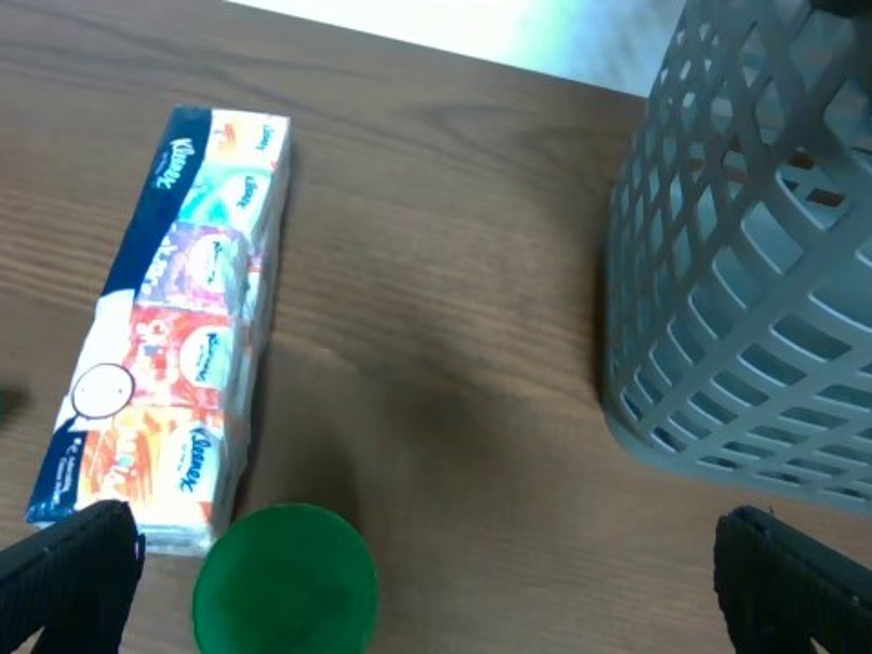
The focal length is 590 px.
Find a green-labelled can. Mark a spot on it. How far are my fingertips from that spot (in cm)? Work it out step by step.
Where the fingertips would meet: pixel (423, 536), depth ≈ 9.5 cm
Green-labelled can: pixel (286, 587), depth ≈ 21.0 cm
Ahead = object depth − fingertip depth = 21.0 − 9.5 = 11.5 cm
Right of the fingertips ≈ -5.0 cm
Down from the fingertips ≈ 5.9 cm
Total distance = √(ahead² + right² + down²) = √(11.5² + (-5.0)² + 5.9²) = 13.9 cm
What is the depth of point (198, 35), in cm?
50.7
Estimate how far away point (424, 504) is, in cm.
31.8
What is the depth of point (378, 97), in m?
0.498
